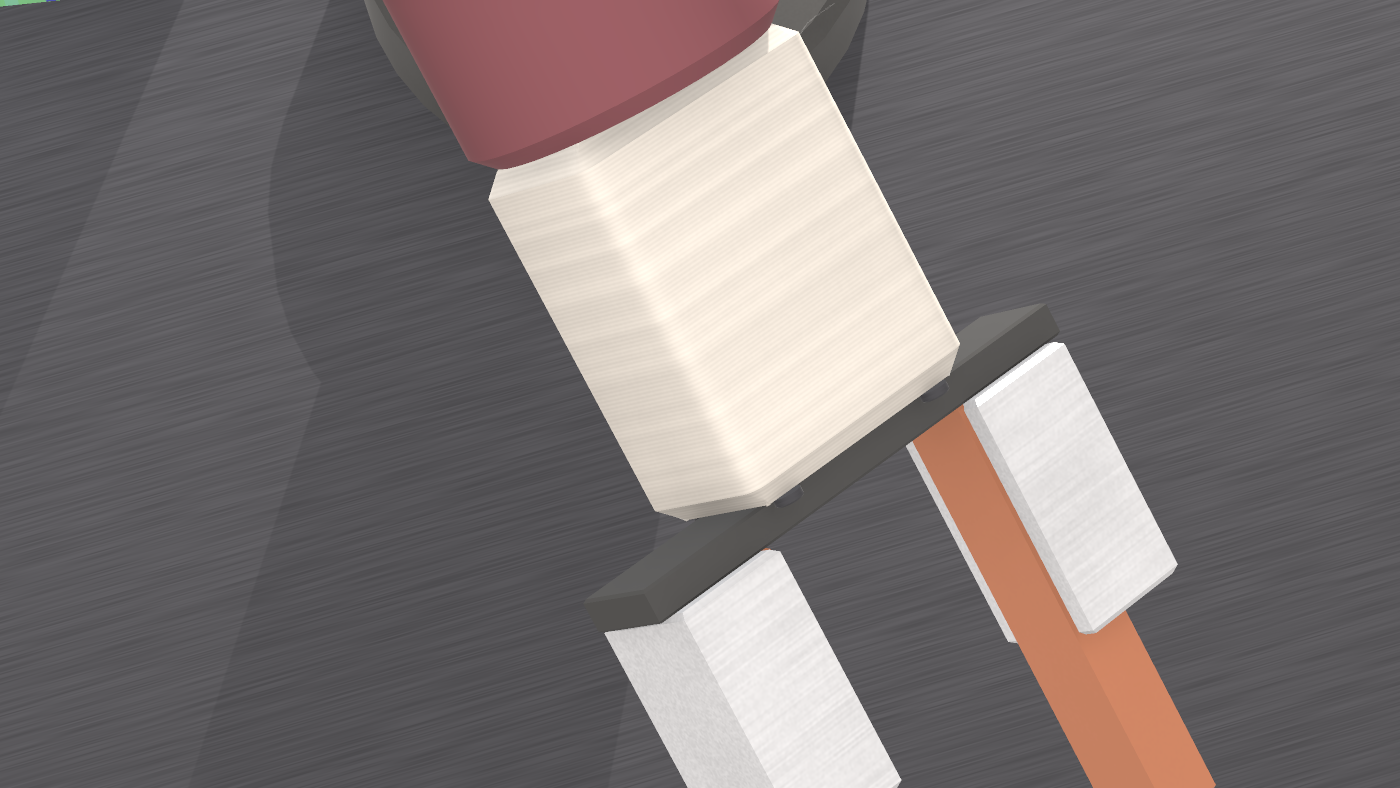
Operator: Tell me how far into the scene pixel [843, 7] sits, measured from the camera.
a) 0.6 metres b) 0.3 metres c) 1.3 metres d) 0.1 metres
Robot: c
Operator: Distance from camera to pixel [1384, 211]: does it exceed 2 metres?
a) No b) Yes
Robot: a
Operator: Is pixel [1146, 696] further away from the camera than pixel [226, 27]?
a) Yes b) No
Robot: b
Operator: What distance separates pixel [98, 621] from the camera?
a) 2.6 metres b) 1.2 metres c) 0.6 metres d) 5.3 metres
Robot: b
Operator: Please compute the straight-line distance between pixel [843, 7] and pixel [1146, 696].
a) 0.3 metres b) 0.5 metres c) 0.7 metres
Robot: b
Operator: Seen from the camera, which is farther off, pixel [1117, 582] or pixel [367, 5]?
a) pixel [1117, 582] b) pixel [367, 5]
Robot: b
Operator: Using depth, how far is pixel [1117, 582] from pixel [367, 5]?
a) 0.3 metres b) 0.5 metres
Robot: b
